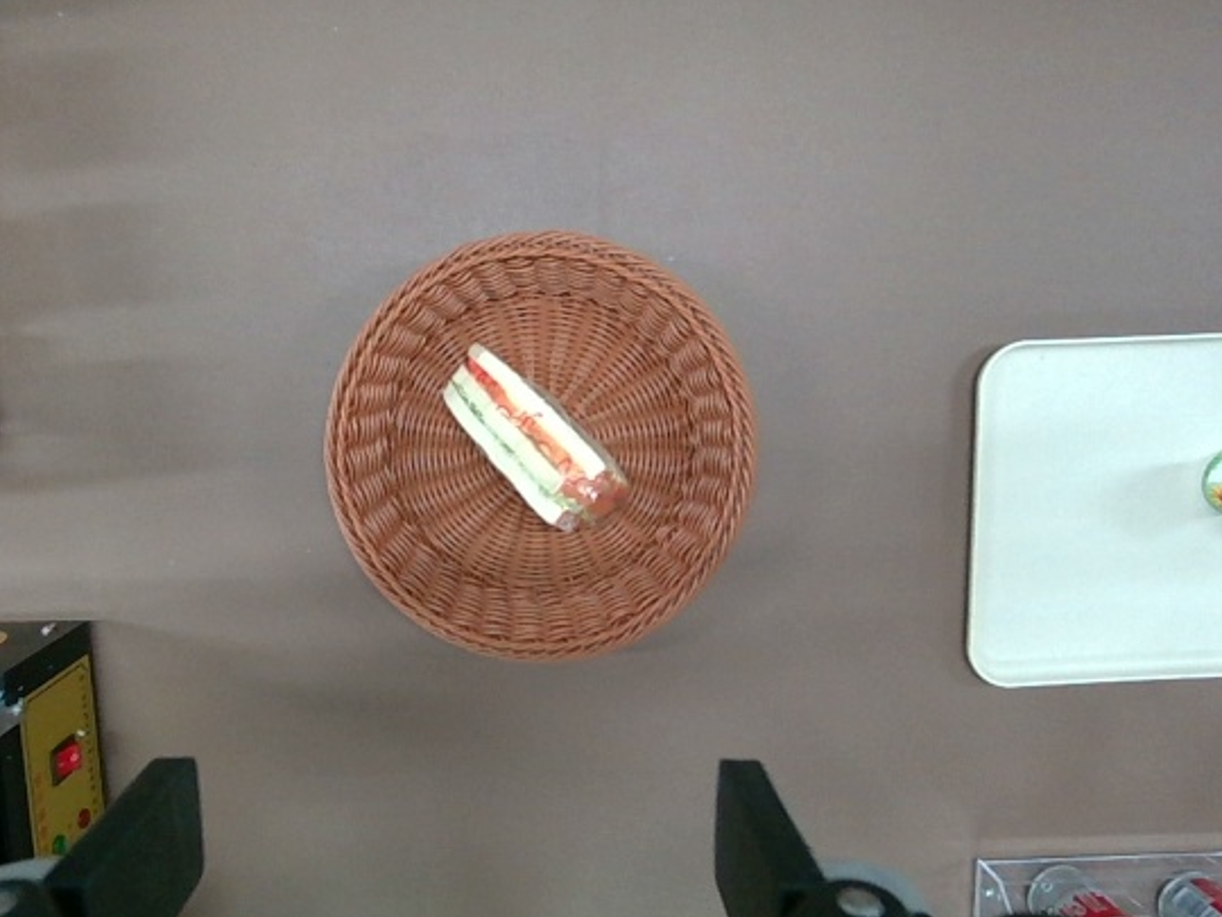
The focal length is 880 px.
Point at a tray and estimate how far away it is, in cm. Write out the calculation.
Location: (1105, 576)
Edge pixels: (1107, 338), (1107, 680)
Size in the image = 680 - 338 = 342 px
Actual size ≈ 25.4 cm
Distance from the camera = focal length · actual size / size in the image = 880 · 25.4 / 342 = 65.4 cm
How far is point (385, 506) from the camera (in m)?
0.59
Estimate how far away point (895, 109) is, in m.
0.59
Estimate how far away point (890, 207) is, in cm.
60.1
